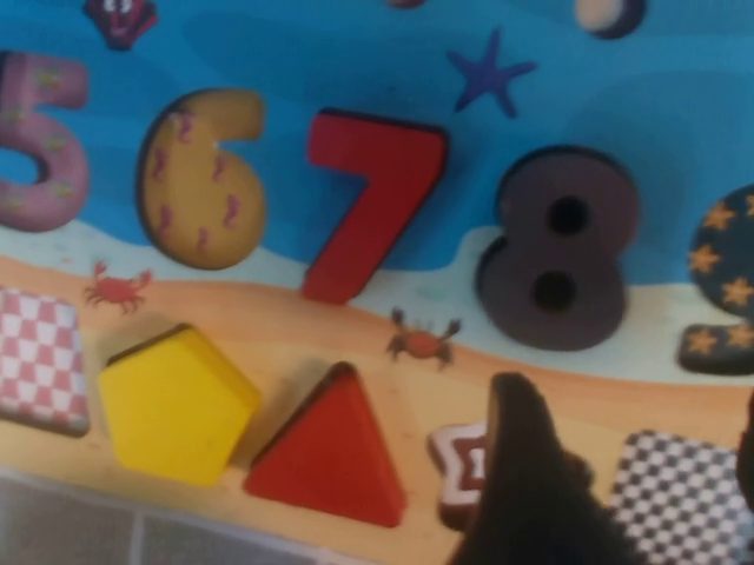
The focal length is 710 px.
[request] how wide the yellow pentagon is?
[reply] 0.035 m
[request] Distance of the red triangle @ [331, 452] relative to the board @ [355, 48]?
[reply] 0.087 m
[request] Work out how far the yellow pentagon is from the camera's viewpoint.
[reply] 0.160 m
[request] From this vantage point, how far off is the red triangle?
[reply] 0.160 m
